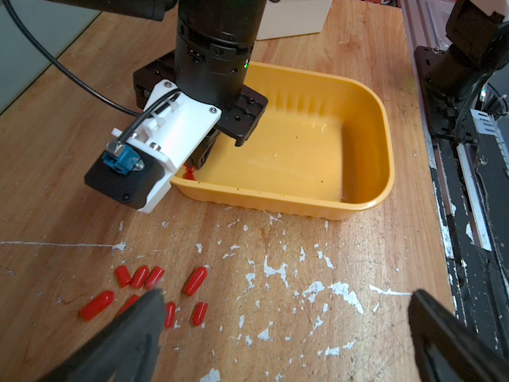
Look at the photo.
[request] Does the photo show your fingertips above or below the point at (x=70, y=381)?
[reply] above
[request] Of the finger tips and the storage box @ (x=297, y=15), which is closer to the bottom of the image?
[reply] the finger tips
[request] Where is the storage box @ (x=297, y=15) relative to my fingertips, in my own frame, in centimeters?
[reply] right by 2.5 centimeters; up by 10.4 centimeters; forward by 41.4 centimeters
